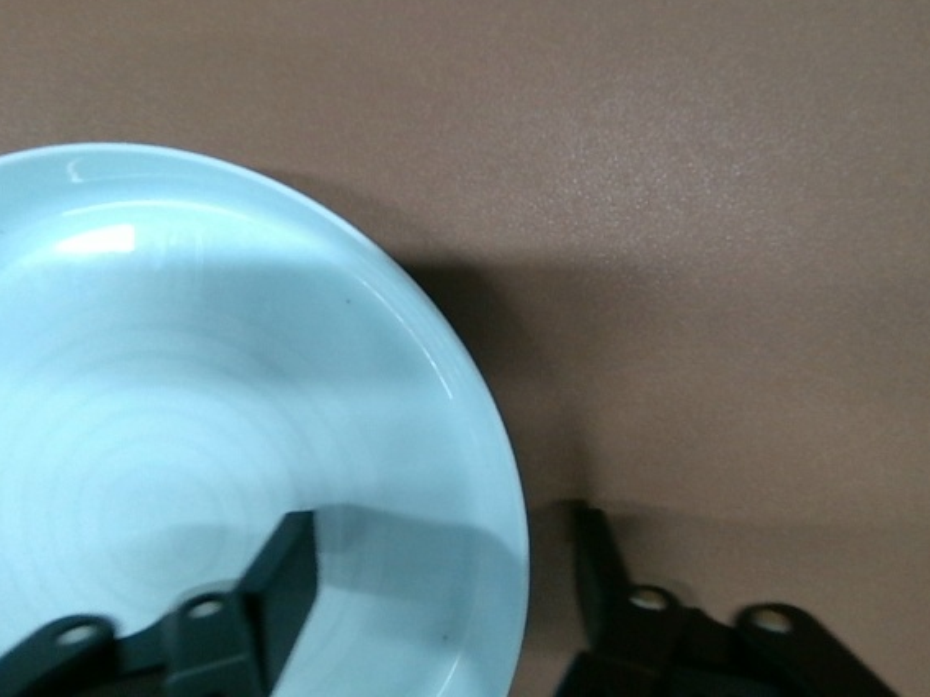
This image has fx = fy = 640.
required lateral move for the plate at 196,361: left
